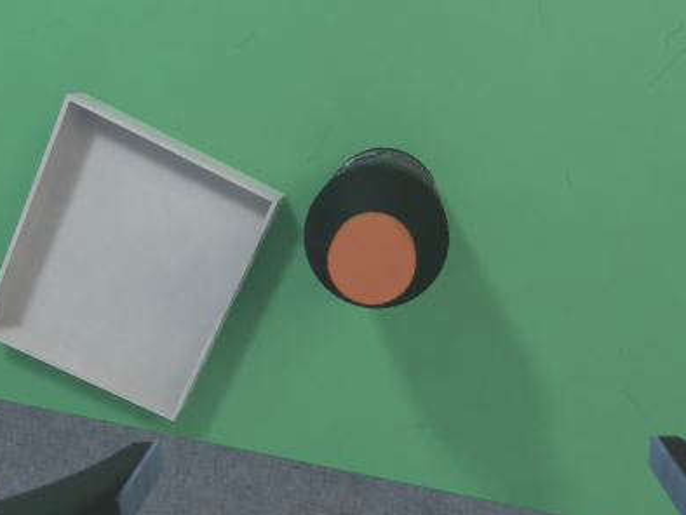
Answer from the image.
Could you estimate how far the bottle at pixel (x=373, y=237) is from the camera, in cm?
24 centimetres
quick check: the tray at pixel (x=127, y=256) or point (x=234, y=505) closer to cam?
the tray at pixel (x=127, y=256)
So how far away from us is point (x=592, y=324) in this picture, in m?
0.37 metres
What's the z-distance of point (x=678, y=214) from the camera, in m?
0.35 metres
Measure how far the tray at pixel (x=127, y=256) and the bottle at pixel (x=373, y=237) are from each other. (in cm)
19 centimetres
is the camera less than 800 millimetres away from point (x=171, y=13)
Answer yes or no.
yes
